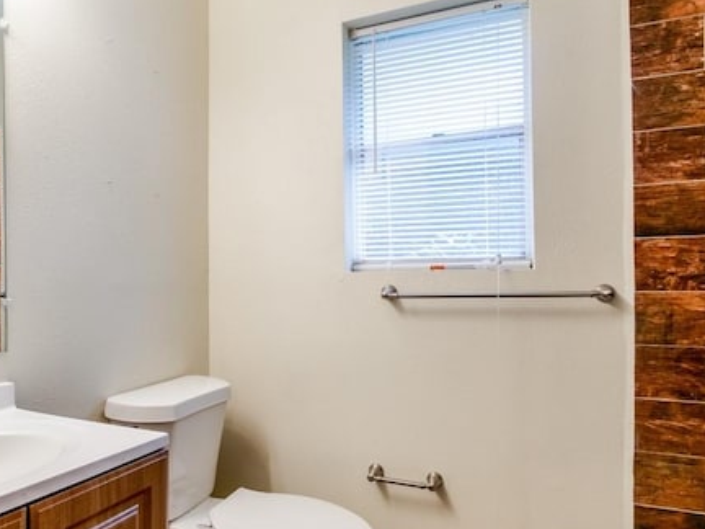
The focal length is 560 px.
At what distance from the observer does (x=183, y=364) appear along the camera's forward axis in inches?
74.2

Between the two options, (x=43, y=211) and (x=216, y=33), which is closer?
(x=43, y=211)

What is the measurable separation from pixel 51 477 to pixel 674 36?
5.92 feet

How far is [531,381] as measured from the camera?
171 cm

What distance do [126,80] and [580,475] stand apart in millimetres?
1769

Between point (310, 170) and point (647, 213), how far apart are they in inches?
39.7

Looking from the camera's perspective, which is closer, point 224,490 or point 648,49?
point 648,49

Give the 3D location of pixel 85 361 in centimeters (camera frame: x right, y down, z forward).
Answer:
(-73, 27, 146)

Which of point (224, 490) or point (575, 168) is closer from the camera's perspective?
point (575, 168)

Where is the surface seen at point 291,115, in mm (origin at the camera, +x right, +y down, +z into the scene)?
(-220, -521, 1981)

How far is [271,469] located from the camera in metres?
1.98

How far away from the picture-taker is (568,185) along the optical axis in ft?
5.58

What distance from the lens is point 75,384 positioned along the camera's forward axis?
1.42 metres

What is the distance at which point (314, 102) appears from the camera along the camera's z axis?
77.0 inches

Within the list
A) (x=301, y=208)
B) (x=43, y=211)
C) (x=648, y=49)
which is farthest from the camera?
(x=301, y=208)

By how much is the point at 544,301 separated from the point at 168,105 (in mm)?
1348

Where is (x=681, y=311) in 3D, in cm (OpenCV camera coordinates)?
(86, 13, 159)

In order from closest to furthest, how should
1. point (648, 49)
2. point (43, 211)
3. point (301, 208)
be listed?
point (43, 211)
point (648, 49)
point (301, 208)

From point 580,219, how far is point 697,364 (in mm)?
483

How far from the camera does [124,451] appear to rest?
1.00m

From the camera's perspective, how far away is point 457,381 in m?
1.77

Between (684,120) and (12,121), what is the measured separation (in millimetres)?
1719

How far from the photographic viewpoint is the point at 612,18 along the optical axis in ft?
5.51
